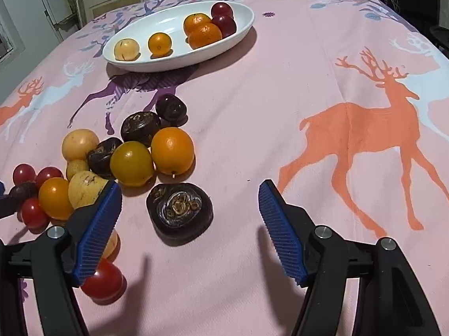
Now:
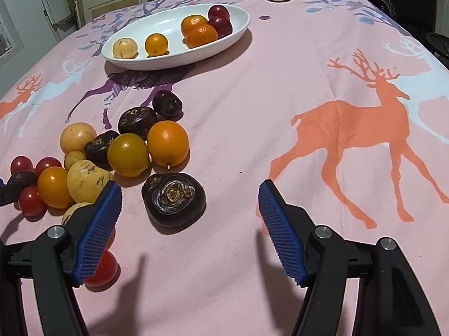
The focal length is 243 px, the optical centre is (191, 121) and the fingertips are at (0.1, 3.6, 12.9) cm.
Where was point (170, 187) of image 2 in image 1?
[175, 199]
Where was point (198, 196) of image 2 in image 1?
[204, 208]
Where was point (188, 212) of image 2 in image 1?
[194, 225]
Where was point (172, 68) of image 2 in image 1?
[175, 70]
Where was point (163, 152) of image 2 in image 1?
[167, 160]
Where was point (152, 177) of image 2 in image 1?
[157, 187]
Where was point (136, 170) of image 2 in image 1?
[140, 180]
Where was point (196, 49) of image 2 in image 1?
[199, 50]
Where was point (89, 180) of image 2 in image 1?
[90, 191]
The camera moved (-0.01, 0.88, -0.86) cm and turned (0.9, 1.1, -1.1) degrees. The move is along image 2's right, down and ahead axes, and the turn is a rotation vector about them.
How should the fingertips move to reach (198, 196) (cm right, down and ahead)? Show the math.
Same point in image 1: (204, 208)
Lens distortion: too large to triangulate
Estimated depth ≈ 16.4 cm
Right of the camera = (x − centre x) × depth ÷ focal length = (198 − 191) × 16.4 ÷ 243 = 0.5 cm
Down from the camera = (y − centre y) × depth ÷ focal length = (196 − 121) × 16.4 ÷ 243 = 5.1 cm
From the fingertips = (right, down, depth) − fingertips = (0.5, 5.1, 16.4) − (0.1, 3.6, 12.9) = (0.4, 1.5, 3.5) cm
Between the fingers? no
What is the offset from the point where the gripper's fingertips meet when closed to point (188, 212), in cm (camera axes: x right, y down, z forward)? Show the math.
Same point in image 1: (194, 225)
Lens distortion: too large to triangulate
Estimated depth ≈ 15.7 cm
Right of the camera ≈ -0.2 cm
Down from the camera ≈ 6.2 cm
From the fingertips = (right, down, depth) − fingertips = (-0.2, 6.2, 15.7) − (0.1, 3.6, 12.9) = (-0.3, 2.6, 2.8) cm
Between the fingers? no
